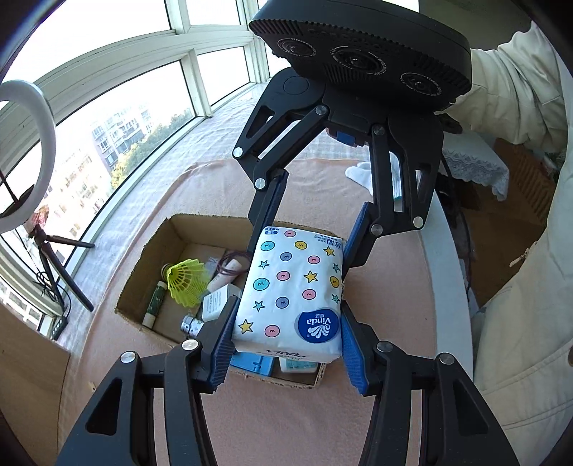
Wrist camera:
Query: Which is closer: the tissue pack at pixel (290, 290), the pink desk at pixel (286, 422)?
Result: The tissue pack is closer.
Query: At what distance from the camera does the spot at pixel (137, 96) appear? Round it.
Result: Close to 48 centimeters.
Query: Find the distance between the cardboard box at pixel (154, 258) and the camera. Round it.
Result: Close to 28 centimeters.
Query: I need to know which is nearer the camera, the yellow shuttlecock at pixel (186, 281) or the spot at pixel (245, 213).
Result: The yellow shuttlecock at pixel (186, 281) is closer to the camera.
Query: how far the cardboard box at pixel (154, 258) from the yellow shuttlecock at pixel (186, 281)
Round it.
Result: Roughly 8 centimeters in a straight line.
